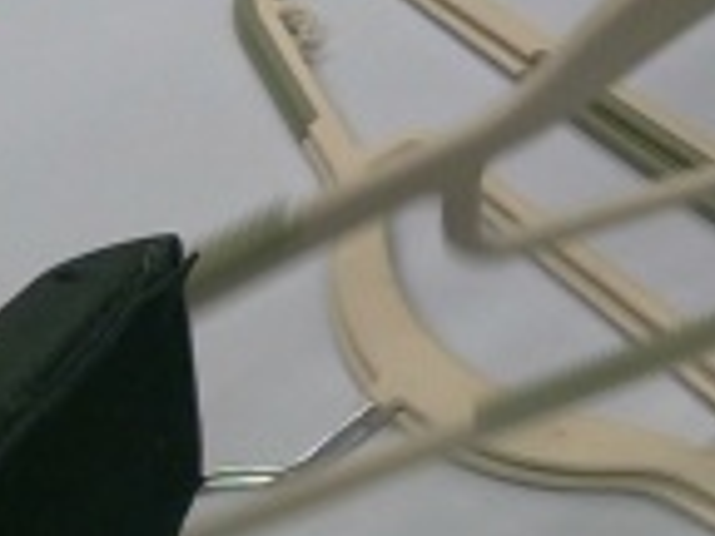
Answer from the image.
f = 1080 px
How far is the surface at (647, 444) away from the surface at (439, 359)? about 6.1 cm
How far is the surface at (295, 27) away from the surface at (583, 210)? about 14.9 cm
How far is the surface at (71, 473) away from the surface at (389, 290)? about 23.6 cm
